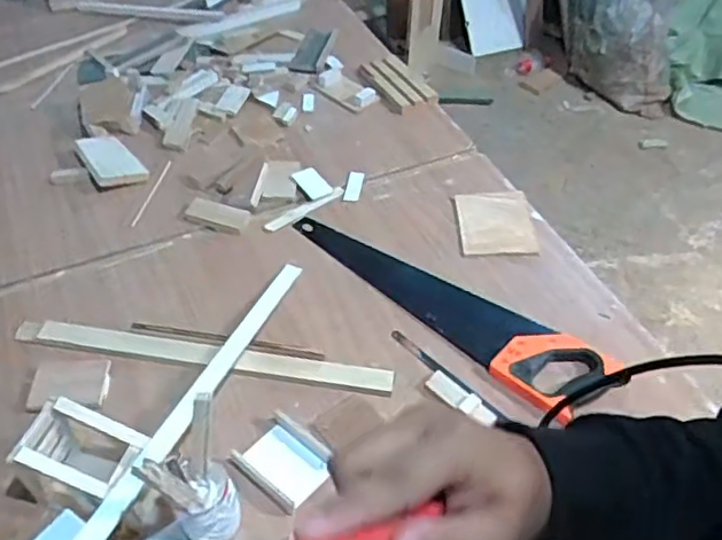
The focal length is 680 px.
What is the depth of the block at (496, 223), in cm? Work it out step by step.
Endpoints: (457, 224), (533, 224)
Actual size ~ 12.0 cm
Apparent size = 533 - 457 = 76 px
Depth = focal length * actual size / apparent size = 680 * 12.0 / 76 = 107.4 cm
